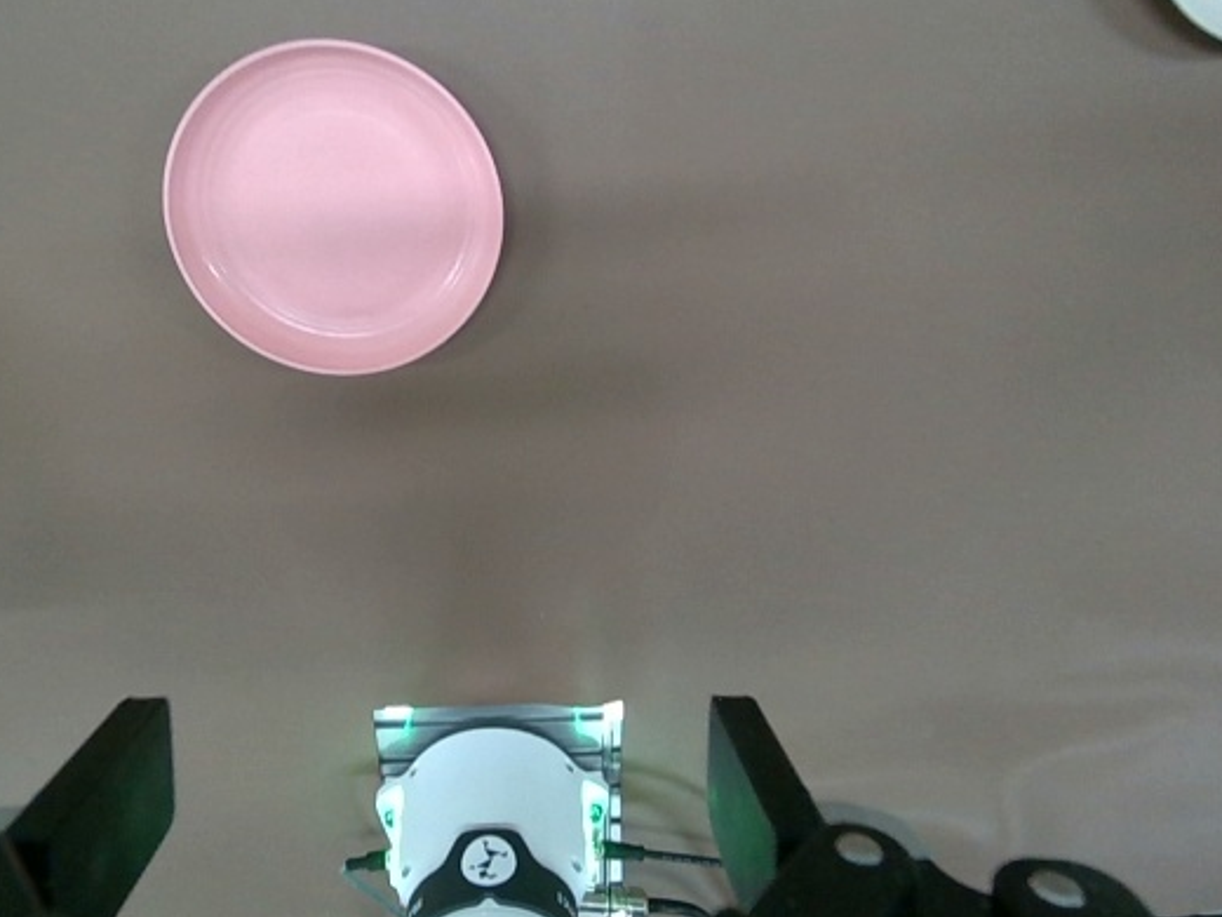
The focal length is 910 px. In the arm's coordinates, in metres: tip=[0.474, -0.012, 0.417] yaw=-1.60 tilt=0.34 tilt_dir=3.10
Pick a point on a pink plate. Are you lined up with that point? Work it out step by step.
Pink plate: pixel (334, 208)
Where the gripper would land: (483, 188)
Error right in the image ≈ -0.092 m
Error up in the image ≈ -0.013 m
Image right, in the arm's axes = (cos(yaw), sin(yaw)) = (cos(-1.60), sin(-1.60)) = (-0.029, -1.000)
Image up, in the arm's axes = (-sin(yaw), cos(yaw)) = (1.000, -0.029)
Move = error right × image right + error up × image up = -0.092 × (-0.029, -1.000) + (-0.013) × (1.000, -0.029) = (-0.010, 0.092) m
Target = tip + move = (0.474, -0.012) + (-0.010, 0.092) = (0.464, 0.080) m
Length of the move = √((-0.010)² + 0.092²) = 0.093 m
Lined up (within 0.02 m)? 0.093 ≥ 0.02, so no
